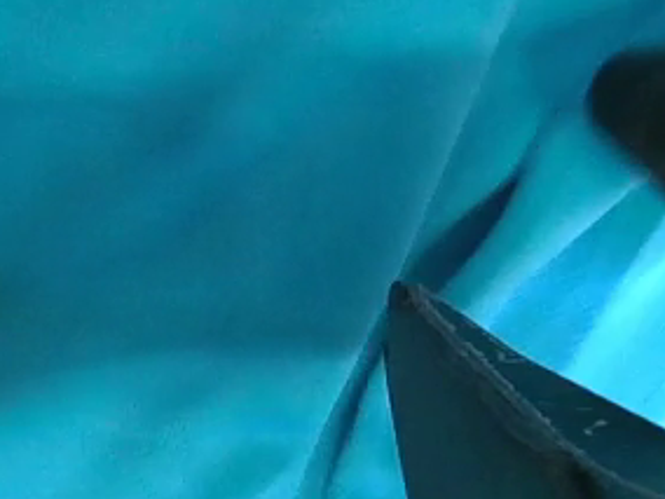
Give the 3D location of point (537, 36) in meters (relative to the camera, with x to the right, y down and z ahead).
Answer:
(0.036, -0.038, 0.164)

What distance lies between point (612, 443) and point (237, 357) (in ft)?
0.305

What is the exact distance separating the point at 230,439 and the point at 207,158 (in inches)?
2.35

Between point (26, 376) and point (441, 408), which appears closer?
point (441, 408)

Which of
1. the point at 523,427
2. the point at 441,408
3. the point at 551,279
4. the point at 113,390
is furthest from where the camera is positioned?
the point at 551,279

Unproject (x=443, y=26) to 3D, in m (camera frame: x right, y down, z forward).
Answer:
(0.018, -0.036, 0.151)

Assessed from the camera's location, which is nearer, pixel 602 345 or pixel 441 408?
pixel 441 408

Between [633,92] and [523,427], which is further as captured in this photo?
[633,92]

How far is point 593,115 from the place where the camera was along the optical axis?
0.151 metres

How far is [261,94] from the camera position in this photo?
146 millimetres

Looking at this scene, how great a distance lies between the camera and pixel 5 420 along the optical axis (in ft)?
0.528

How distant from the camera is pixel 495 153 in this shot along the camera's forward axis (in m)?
0.174

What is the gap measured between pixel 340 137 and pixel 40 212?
51 millimetres

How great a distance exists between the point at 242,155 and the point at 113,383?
0.049m

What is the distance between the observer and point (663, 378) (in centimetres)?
22.7

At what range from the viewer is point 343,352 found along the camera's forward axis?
179 millimetres

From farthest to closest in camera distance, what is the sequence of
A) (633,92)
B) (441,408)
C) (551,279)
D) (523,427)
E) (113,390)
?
(551,279) > (113,390) > (633,92) > (441,408) > (523,427)

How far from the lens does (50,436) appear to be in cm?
16.6

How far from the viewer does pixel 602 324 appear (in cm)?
20.6

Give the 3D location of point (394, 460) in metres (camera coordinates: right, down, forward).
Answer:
(0.012, 0.043, 0.194)

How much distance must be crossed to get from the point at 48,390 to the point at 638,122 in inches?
4.24

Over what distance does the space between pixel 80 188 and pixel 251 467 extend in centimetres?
7.0

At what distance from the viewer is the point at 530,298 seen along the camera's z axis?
0.643 feet
